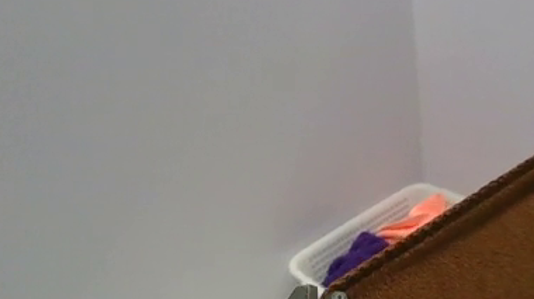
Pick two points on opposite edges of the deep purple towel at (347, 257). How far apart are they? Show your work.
Actual span ≈ 10.8 cm
Edge pixels: (328, 270), (378, 237)
Span in the image = sqrt((378 - 328)^2 + (270 - 237)^2) = 60 px
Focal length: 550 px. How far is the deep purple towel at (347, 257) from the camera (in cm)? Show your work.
Depth = focal length * actual span / span in the image = 550 * 10.8 / 60 = 99.0 cm
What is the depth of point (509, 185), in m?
0.222
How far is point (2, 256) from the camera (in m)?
0.608
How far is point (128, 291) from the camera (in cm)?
73.5
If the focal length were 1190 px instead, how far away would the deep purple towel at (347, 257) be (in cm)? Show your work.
Depth = focal length * actual span / span in the image = 1190 * 10.8 / 60 = 214.2 cm
